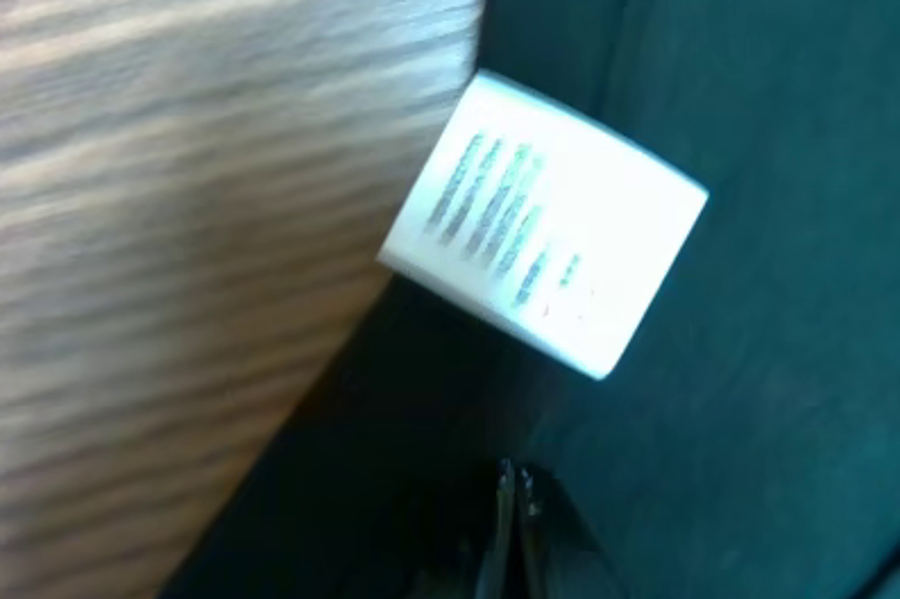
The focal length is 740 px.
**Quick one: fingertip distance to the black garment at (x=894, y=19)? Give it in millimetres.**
Roughly 87 millimetres

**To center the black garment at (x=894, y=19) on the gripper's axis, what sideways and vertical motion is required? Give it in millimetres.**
Right by 56 millimetres, then up by 54 millimetres

